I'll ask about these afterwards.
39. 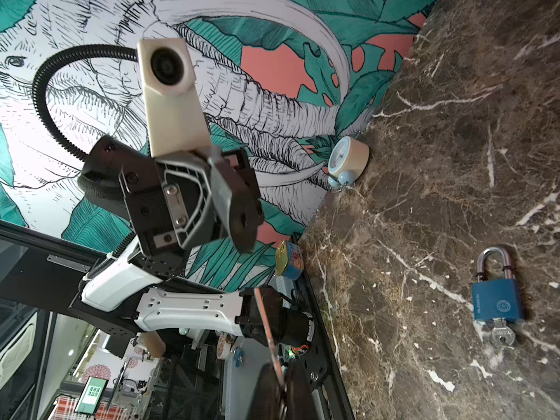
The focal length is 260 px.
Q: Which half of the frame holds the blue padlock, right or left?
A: Right
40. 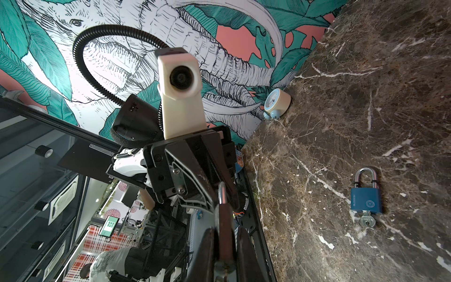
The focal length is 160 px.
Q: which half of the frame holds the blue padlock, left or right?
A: Right
